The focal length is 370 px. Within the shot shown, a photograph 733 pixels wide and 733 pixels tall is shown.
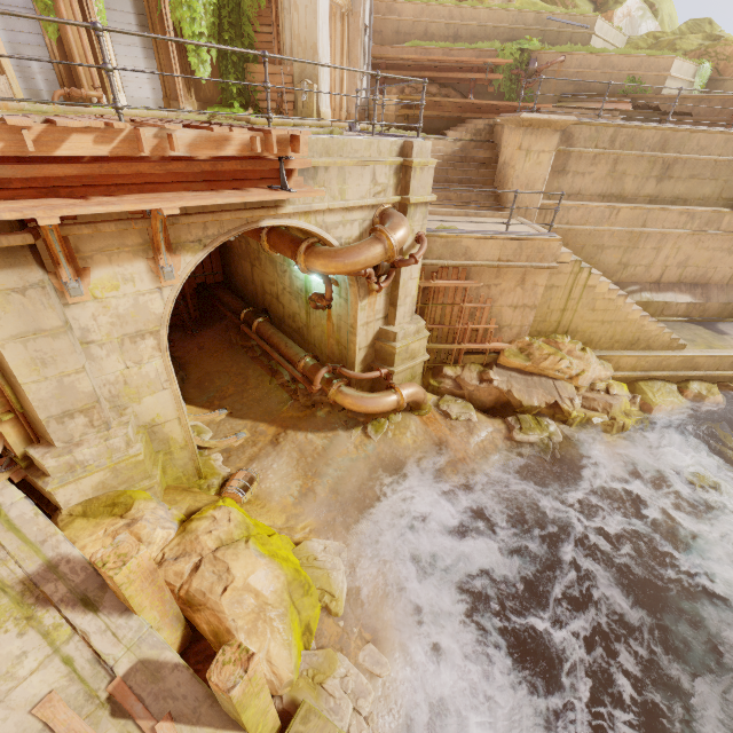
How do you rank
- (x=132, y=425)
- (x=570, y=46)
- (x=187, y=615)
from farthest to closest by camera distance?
(x=570, y=46) > (x=132, y=425) > (x=187, y=615)

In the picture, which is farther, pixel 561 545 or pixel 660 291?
pixel 660 291

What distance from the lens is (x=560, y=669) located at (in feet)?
20.8

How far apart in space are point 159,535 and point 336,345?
18.7 ft

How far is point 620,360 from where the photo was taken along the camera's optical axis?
11.5 metres

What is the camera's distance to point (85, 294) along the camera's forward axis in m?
4.88

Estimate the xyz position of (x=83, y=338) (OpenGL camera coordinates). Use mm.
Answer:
(-3976, 394, -5141)

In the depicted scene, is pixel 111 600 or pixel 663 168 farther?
pixel 663 168

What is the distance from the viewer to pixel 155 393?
6184mm

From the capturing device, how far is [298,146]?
4883mm

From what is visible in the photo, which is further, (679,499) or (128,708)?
(679,499)

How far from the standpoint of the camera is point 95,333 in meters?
5.21

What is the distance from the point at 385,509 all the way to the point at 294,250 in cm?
585

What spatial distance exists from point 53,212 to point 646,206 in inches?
585

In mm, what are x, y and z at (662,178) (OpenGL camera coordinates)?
(9239, 5880, -11438)

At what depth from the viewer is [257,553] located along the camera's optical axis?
5984 millimetres

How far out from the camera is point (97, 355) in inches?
211

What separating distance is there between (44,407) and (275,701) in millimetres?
5115

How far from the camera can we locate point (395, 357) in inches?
364

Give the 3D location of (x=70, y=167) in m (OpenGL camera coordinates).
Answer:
(-3.15, 2.11, -3.89)

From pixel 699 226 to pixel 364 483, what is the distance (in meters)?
13.9

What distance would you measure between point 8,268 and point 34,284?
27 cm

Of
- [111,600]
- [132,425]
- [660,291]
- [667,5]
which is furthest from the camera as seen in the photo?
[667,5]
